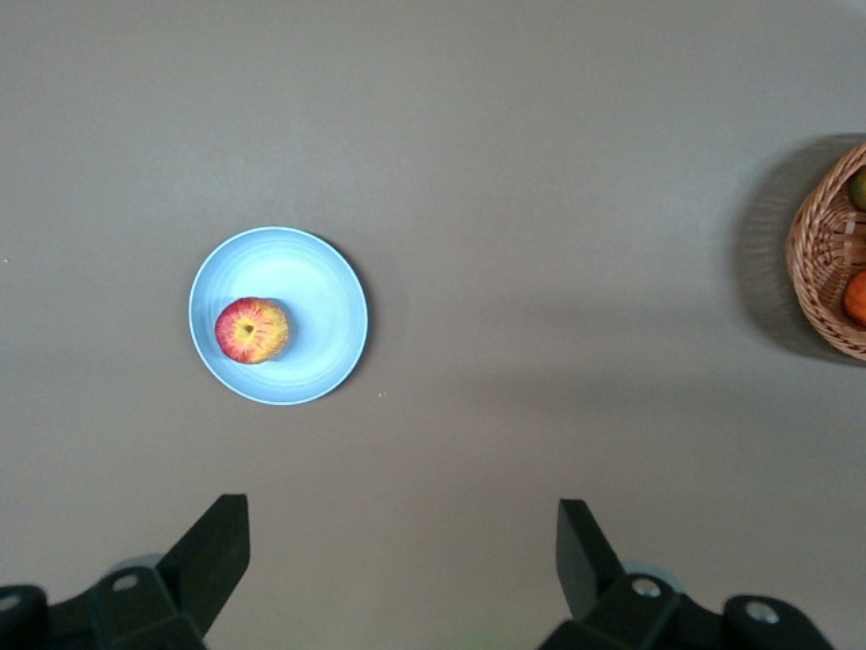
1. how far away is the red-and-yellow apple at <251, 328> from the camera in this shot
0.544 meters
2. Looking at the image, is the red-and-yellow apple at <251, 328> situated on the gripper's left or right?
Left
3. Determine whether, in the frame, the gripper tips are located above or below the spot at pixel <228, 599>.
Above
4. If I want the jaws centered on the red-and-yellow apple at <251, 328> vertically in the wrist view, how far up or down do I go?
Up: 0.031 meters
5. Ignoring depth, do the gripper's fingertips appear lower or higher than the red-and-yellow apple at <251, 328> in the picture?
Lower
